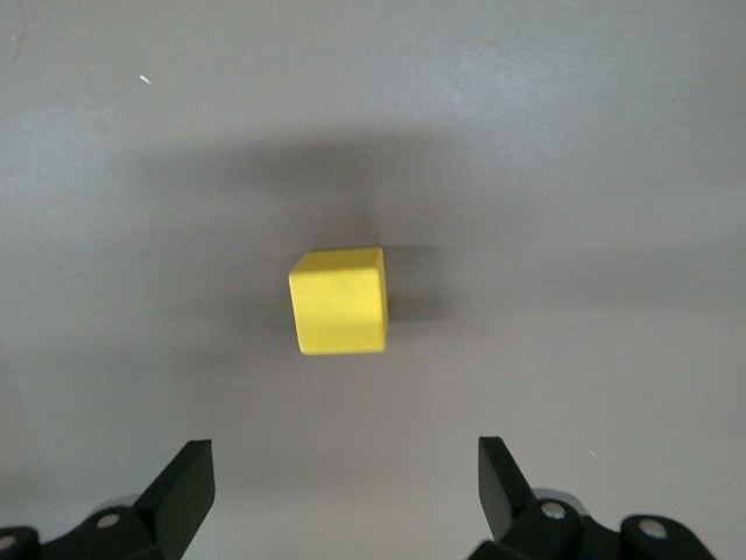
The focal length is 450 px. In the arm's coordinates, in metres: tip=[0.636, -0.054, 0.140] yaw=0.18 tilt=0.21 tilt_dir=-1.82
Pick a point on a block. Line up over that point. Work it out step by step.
Block: at (340, 301)
Where the gripper would land: (369, 338)
Gap right in the image: about -0.015 m
Gap up in the image: about 0.022 m
Image right, in the arm's axes = (cos(yaw), sin(yaw)) = (cos(0.18), sin(0.18)) = (0.984, 0.179)
Image up, in the arm's axes = (-sin(yaw), cos(yaw)) = (-0.179, 0.984)
Move = gap right * image right + gap up * image up = -0.015 * (0.984, 0.179) + 0.022 * (-0.179, 0.984) = (-0.019, 0.019) m
Goal = tip + move = (0.636, -0.054) + (-0.019, 0.019) = (0.617, -0.035) m
Length of the move = sqrt((-0.019)^2 + 0.019^2) = 0.027 m
Already lined up (within 0.02 m)? 0.027 >= 0.02, so no
